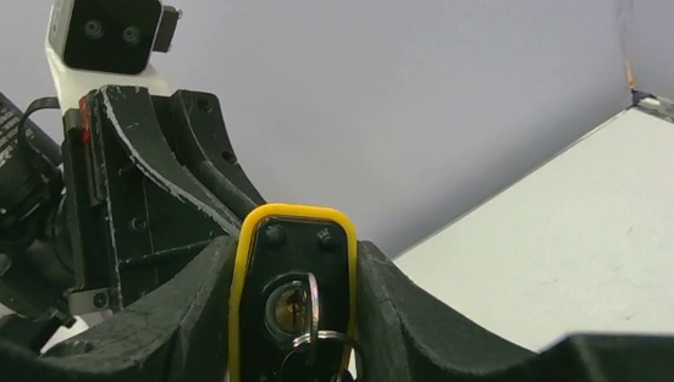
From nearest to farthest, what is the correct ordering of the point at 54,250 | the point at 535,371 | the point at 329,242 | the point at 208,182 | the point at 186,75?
the point at 535,371
the point at 329,242
the point at 208,182
the point at 54,250
the point at 186,75

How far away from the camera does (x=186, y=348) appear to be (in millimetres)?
81

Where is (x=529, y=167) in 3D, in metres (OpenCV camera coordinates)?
(0.324, -0.040, 0.918)

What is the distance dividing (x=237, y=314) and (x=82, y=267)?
121mm

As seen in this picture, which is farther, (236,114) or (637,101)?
(637,101)

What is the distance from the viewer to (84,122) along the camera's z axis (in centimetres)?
21.8

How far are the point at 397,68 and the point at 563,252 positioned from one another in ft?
1.099

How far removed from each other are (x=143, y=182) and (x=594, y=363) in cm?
20.8

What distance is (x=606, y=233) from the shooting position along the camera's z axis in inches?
28.18

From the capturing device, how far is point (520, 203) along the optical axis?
0.825m

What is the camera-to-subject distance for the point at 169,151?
212 mm

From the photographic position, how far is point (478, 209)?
2.805 feet

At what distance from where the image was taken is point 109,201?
0.682 feet

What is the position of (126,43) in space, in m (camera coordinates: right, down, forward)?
(-0.098, -0.069, 0.240)

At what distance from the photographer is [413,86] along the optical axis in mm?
781

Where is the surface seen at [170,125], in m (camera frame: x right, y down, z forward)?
(-0.075, -0.030, 0.233)

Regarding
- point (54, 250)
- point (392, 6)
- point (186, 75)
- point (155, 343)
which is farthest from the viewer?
point (392, 6)

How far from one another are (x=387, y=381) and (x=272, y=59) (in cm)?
64.7

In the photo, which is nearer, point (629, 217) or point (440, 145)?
point (629, 217)

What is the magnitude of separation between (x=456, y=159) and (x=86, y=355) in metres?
0.830

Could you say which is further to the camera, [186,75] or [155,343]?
[186,75]

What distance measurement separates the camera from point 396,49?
747 mm

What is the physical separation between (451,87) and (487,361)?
2.526ft
